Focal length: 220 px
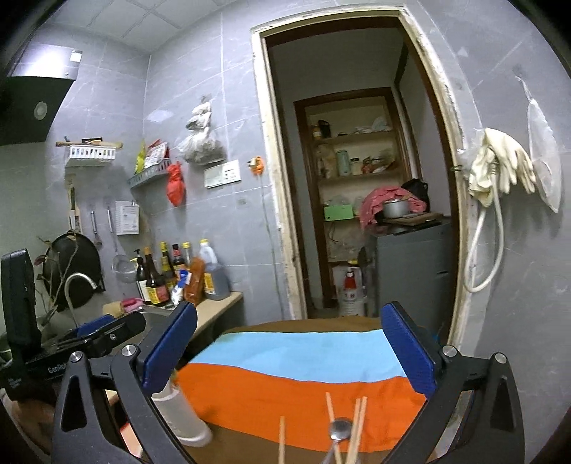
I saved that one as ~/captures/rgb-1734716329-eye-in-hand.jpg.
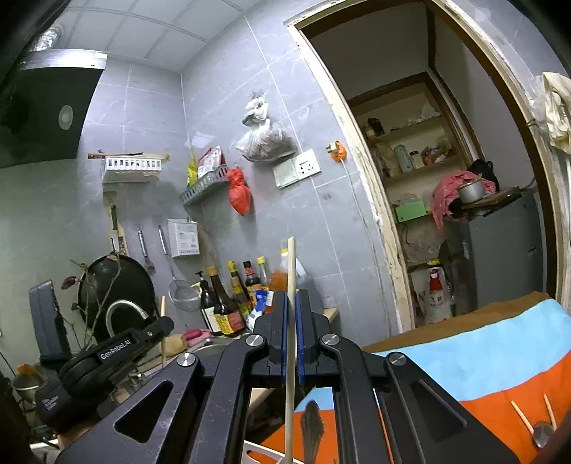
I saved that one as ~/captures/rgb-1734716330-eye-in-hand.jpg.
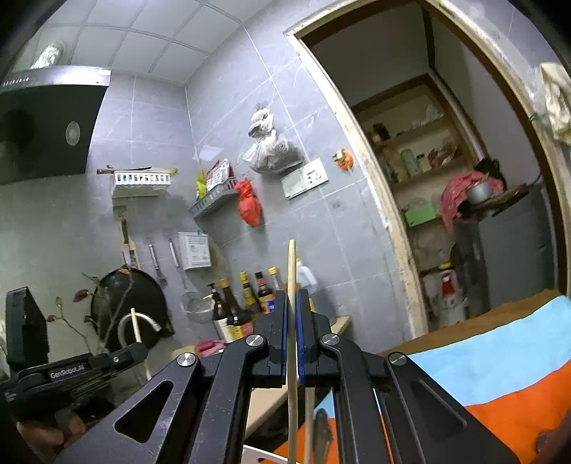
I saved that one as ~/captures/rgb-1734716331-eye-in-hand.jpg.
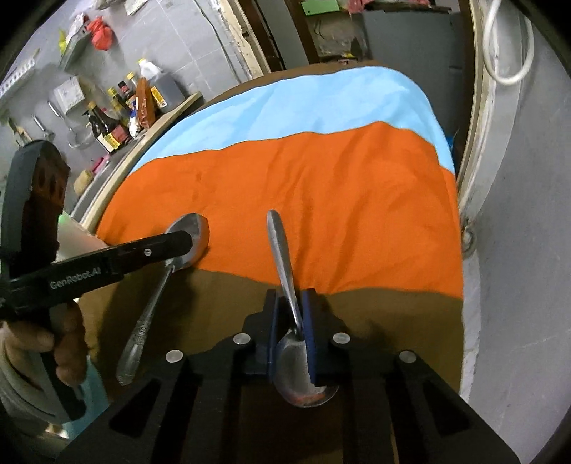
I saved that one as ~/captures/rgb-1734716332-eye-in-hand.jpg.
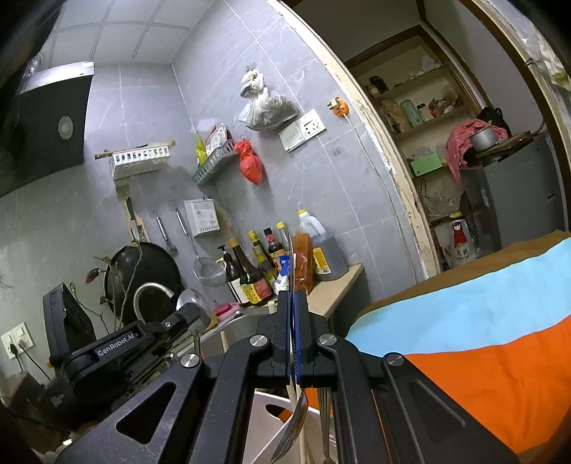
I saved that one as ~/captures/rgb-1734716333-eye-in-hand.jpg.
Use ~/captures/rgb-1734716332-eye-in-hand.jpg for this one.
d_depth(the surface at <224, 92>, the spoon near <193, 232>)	0.21 m
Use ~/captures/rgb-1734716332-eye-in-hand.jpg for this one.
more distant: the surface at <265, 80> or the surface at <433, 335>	the surface at <265, 80>
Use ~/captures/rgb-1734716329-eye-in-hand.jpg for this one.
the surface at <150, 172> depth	0.83 m
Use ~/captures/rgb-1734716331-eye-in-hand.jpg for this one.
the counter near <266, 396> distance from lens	0.38 m
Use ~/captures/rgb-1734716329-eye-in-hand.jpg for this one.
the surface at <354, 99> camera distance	1.71 m
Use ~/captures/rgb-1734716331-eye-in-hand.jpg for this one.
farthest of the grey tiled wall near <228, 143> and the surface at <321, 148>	the grey tiled wall near <228, 143>
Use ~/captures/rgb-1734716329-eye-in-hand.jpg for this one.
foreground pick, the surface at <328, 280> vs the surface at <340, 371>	the surface at <340, 371>
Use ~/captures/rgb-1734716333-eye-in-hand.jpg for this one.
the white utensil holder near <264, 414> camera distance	0.16 m
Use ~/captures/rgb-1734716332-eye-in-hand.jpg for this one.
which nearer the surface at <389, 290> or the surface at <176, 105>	the surface at <389, 290>
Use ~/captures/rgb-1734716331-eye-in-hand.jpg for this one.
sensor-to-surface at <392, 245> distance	0.62 m
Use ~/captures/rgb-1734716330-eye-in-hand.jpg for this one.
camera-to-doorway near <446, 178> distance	1.29 m
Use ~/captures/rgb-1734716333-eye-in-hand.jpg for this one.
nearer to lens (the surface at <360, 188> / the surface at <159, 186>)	the surface at <360, 188>
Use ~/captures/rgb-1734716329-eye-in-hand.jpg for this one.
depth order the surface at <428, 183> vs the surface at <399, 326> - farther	the surface at <428, 183>
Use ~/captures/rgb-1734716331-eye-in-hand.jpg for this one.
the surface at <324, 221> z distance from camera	0.73 m
